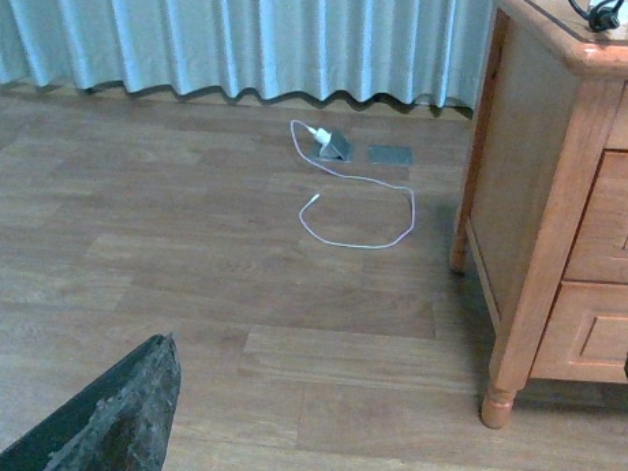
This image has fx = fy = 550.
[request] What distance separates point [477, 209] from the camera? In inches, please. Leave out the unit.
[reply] 34.8
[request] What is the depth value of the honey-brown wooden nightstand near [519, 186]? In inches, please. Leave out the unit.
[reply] 24.6
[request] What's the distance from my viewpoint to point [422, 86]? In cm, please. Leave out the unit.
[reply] 173.5
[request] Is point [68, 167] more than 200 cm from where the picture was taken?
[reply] No
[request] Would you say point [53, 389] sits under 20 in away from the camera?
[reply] No
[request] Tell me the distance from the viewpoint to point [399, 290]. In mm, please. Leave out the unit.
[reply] 981
